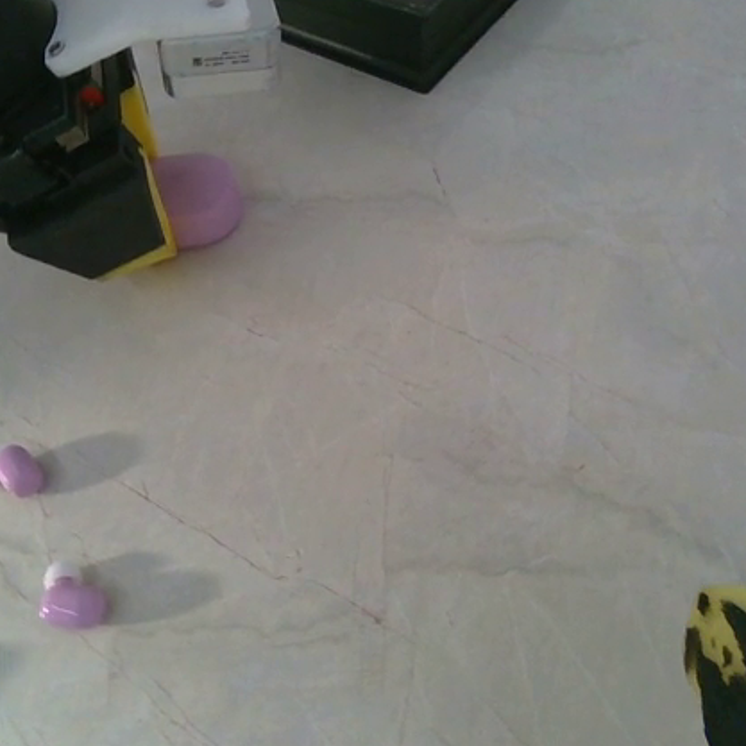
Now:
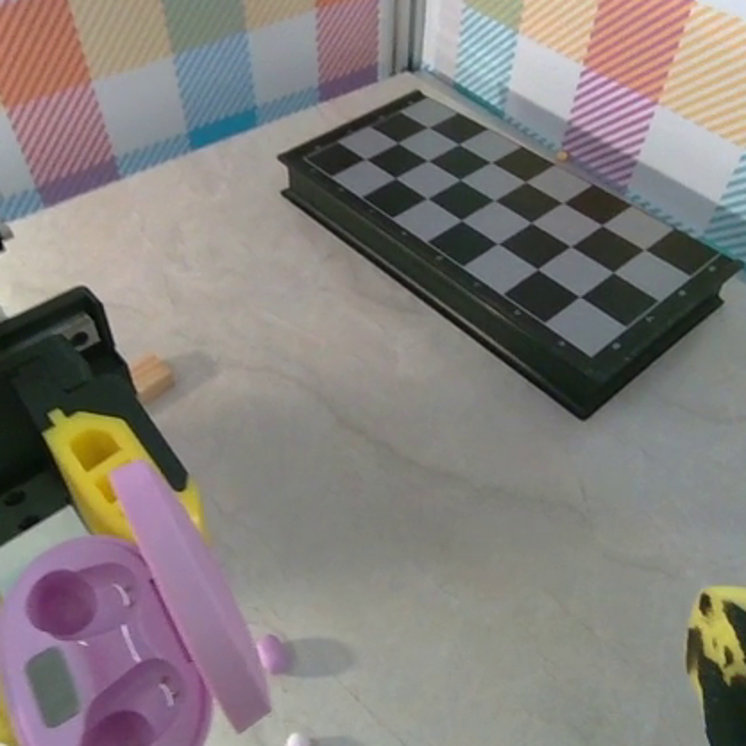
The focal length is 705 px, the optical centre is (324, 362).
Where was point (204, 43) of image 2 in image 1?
out of view
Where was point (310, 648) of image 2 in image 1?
[78, 452]
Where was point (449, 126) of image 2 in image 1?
out of view
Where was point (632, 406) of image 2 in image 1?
[489, 63]
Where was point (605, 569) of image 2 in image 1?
[475, 256]
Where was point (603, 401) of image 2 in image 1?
[450, 65]
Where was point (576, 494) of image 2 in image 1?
[427, 178]
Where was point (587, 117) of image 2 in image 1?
out of view
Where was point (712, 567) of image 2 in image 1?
[617, 219]
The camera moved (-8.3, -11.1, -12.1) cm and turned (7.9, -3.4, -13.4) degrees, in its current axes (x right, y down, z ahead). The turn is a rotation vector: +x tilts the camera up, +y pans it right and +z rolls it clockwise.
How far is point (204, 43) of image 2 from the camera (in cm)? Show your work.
In image 1: out of view, so can't triangulate
Depth by eye ≈ 73.0 cm
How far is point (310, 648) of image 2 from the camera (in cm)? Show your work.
In image 1: (78, 452)
Lens distortion: small
With the camera's turn undone = (78, 452) rotated by (-7.9, 3.4, 13.4) degrees = (94, 494)
Shift in x = 94 - 310 = -216 px
Pixels from centre = 94 - 324 = -230 px
Depth = (focal length * move right - pixels from centre * move ahead) / shift = (705 * (-8.3) - (-230) * (-12.1)) / (-216) = (-5851.5 - 2783) / (-216) = -8634.5 / (-216) = 40.0 cm
